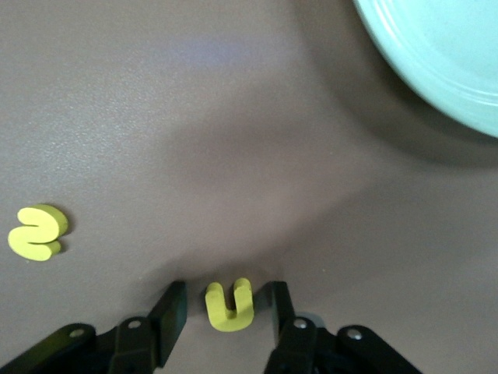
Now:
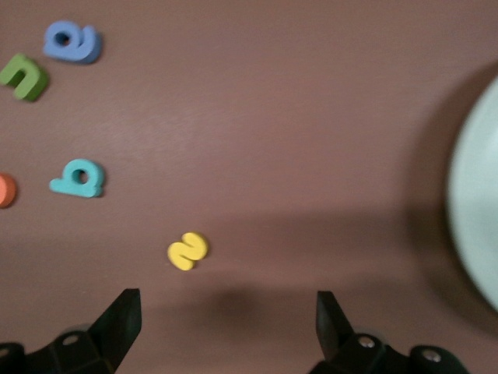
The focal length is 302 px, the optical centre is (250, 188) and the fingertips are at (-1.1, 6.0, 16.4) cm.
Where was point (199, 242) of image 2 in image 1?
[45, 216]
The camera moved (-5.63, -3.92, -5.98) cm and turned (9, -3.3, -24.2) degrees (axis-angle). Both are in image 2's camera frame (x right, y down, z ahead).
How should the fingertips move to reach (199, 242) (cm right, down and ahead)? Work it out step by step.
In image 1: (45, 216)
Lens distortion: small
Corrected for the turn = (45, 216) rotated by (-9, 3.3, 24.2) degrees = (65, 180)
Disparity in x = 65 - 199 = -134 px
Pixels from centre = 65 - 250 = -185 px
Depth = (focal length * move right - pixels from centre * move ahead) / disparity = (302 * (-5.63) - (-185) * (-5.98)) / (-134) = (-1700.26 - 1106.3) / (-134) = -2806.56 / (-134) = 20.9 cm
Right of the camera = (x - centre x) * depth / focal length = (199 - 250) * 20.9 / 302 = -3.5 cm
Down from the camera = (y - centre y) * depth / focal length = (242 - 188) * 20.9 / 302 = 3.7 cm
From the fingertips = (right, down, depth) - fingertips = (-3.5, 3.7, 20.9) - (-1.1, 6.0, 16.4) = (-2.4, -2.3, 4.5) cm
If I closed now, would that point be between the fingertips? no
